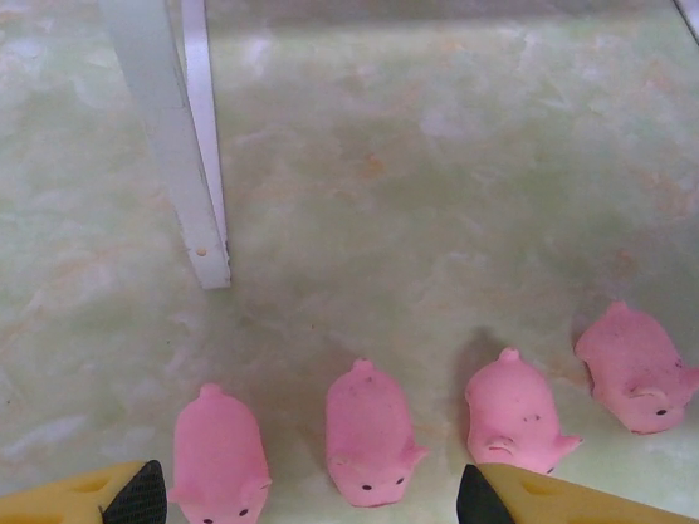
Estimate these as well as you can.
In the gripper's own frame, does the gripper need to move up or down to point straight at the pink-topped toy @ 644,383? down
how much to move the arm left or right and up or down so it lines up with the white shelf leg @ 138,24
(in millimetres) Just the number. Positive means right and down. -33, -73
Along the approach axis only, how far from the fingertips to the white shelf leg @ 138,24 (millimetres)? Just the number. 36
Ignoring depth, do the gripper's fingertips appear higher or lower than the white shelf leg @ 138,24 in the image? lower
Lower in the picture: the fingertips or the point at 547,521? the point at 547,521
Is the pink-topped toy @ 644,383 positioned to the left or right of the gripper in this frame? right
